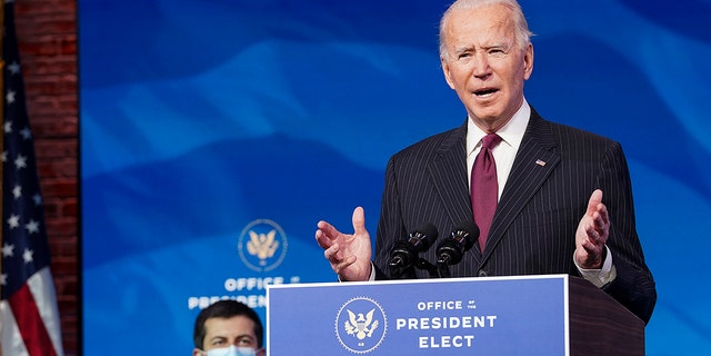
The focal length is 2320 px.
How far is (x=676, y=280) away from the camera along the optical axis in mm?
9648

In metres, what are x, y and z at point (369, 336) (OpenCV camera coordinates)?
(0.03, 0.30, 4.47)

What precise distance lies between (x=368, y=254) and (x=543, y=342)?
0.83 m

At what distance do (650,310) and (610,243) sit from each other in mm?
195

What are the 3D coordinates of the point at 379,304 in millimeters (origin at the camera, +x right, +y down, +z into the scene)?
(46, 243, 4480)

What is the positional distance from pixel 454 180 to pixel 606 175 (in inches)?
15.7

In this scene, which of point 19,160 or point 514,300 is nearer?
point 514,300

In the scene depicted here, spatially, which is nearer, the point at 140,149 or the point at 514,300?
the point at 514,300

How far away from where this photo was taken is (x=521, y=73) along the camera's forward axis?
5961mm

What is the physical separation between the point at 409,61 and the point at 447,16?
14.9 ft

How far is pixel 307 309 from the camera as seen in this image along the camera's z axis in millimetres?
4547

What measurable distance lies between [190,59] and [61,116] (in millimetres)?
944

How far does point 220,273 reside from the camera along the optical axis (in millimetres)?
10812

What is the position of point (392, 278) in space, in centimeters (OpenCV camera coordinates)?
(8, 21, 493)

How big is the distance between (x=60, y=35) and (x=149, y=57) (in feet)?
2.35

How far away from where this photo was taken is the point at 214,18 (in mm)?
11055

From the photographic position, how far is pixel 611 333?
4.63m

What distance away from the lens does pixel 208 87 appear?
10984 mm

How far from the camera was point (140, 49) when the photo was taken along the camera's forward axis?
37.0ft

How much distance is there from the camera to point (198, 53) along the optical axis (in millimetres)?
11055

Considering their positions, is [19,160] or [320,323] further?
[19,160]
